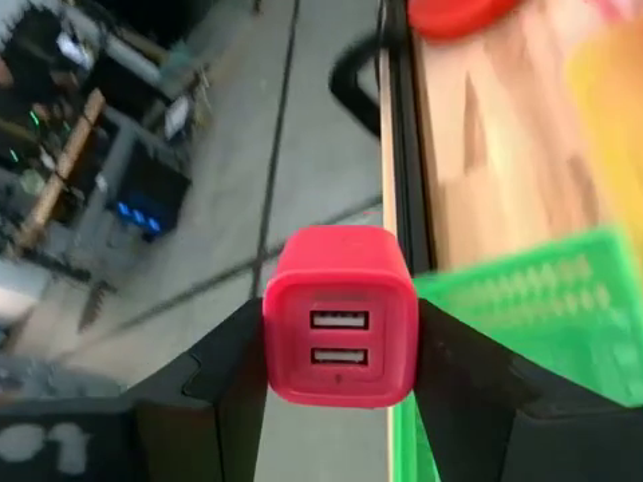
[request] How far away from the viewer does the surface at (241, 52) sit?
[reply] 13.3ft
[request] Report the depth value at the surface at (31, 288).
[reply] 14.3ft
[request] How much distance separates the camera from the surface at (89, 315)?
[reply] 12.6ft
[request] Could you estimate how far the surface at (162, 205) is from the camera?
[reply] 10.5ft
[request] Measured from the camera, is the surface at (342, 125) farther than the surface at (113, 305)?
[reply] no
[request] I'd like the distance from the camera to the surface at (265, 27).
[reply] 12.7ft
